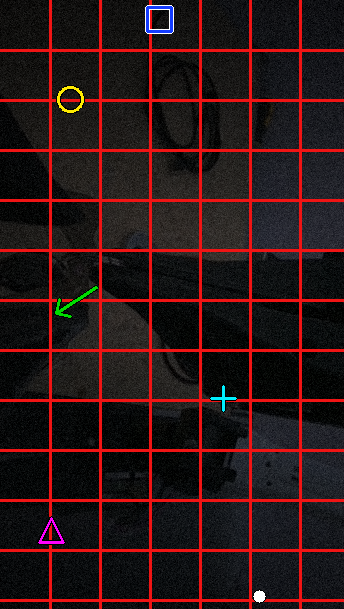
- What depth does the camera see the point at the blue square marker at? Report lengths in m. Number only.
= 0.688
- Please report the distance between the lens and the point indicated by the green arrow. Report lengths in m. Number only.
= 0.119
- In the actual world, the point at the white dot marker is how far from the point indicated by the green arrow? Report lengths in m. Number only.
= 0.792
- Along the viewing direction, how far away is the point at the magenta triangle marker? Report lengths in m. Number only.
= 0.497
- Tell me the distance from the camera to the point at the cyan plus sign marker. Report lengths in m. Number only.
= 0.214
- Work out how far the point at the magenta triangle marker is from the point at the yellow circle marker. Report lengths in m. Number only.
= 0.483
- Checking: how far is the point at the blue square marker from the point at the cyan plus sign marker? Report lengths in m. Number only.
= 0.667
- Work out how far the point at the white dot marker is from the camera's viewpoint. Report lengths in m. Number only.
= 0.747
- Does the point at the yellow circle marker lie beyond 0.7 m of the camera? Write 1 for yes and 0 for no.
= 0
